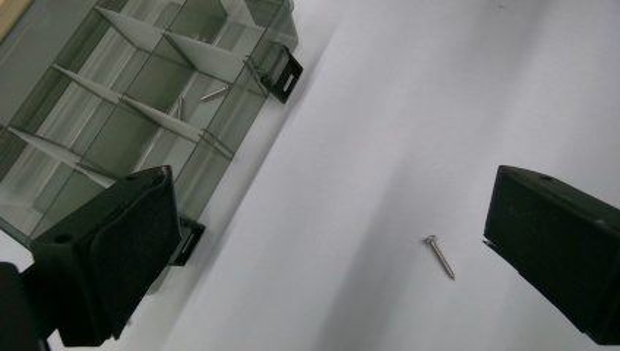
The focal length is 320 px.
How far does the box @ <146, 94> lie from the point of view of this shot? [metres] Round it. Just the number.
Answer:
0.20
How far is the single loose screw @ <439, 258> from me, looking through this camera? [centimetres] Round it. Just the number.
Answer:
17
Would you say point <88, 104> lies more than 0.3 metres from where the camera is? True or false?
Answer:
False.
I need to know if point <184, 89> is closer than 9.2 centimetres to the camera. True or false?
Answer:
False.
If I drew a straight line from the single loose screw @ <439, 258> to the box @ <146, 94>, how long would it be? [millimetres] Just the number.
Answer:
200
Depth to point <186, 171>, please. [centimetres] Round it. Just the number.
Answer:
17
